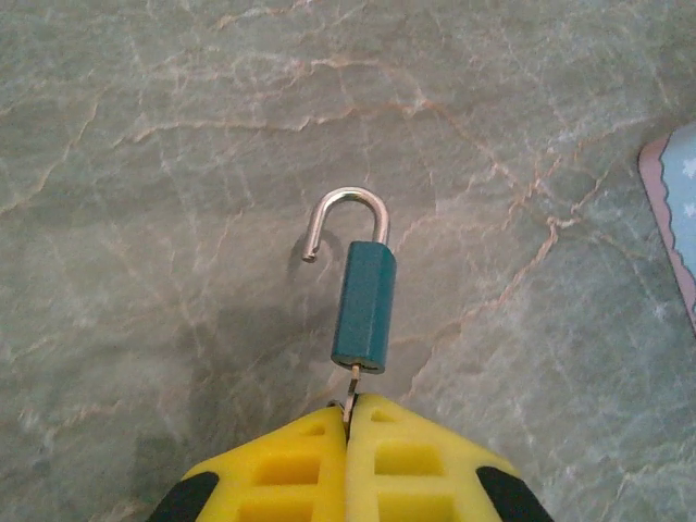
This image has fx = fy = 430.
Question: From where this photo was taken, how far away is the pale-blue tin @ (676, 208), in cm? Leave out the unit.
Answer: 16.1

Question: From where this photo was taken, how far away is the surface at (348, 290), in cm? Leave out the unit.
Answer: 9.1

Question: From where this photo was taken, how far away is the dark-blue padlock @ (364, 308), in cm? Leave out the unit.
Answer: 8.9

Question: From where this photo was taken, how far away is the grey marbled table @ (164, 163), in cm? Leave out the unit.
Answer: 12.9

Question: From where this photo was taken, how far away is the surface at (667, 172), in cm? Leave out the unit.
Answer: 16.2

